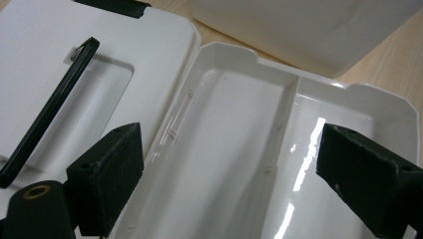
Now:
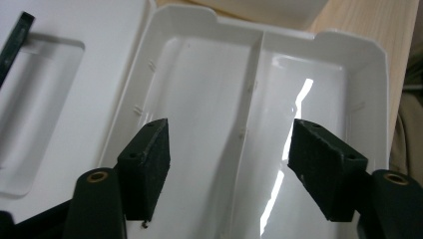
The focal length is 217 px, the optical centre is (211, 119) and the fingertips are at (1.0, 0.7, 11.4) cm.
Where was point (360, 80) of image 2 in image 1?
[388, 132]
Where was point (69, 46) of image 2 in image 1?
[119, 67]
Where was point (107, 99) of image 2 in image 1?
[148, 121]
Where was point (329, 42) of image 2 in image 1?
[360, 93]
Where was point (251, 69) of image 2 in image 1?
[283, 108]
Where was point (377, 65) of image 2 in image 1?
[408, 121]
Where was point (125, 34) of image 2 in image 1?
[171, 63]
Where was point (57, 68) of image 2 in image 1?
[106, 86]
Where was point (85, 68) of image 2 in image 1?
[132, 89]
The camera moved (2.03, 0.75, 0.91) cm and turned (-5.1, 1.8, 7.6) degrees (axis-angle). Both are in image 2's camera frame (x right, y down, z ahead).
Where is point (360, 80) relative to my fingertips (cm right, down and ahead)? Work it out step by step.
Match in image 1: (388, 132)
Lens distortion: small
Without the rotation = (388, 132) rotated by (5.1, -1.8, -7.6) degrees = (376, 90)
Disparity in x = 376 - 360 = 16 px
Pixels from centre = 376 - 211 = 165 px
Depth = (focal length * move right - pixels from centre * move ahead) / disparity = (217 * 2.03 - 165 * 0.91) / 16 = (440.51 - 150.15) / 16 = 290.36 / 16 = 18.1 cm
Right of the camera ~ 12.5 cm
Down from the camera ~ -3.4 cm
Offset = (right, down, depth) - fingertips = (12.5, -3.4, 18.1) - (1.0, 0.7, 11.4) = (11.5, -4.1, 6.7) cm
Between the fingers? no
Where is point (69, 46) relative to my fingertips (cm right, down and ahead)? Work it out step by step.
Match in image 1: (119, 67)
Lens distortion: small
Without the rotation = (119, 67) rotated by (5.1, -1.8, -7.6) degrees = (101, 59)
Disparity in x = 101 - 69 = 32 px
Pixels from centre = 101 - 211 = -110 px
Depth = (focal length * move right - pixels from centre * move ahead) / disparity = (217 * 2.03 - (-110) * 0.91) / 32 = (440.51 - (-100.1)) / 32 = 540.61 / 32 = 16.9 cm
Right of the camera ~ -11.2 cm
Down from the camera ~ -5.8 cm
Offset = (right, down, depth) - fingertips = (-11.2, -5.8, 16.9) - (1.0, 0.7, 11.4) = (-12.2, -6.5, 5.5) cm
Between the fingers? no
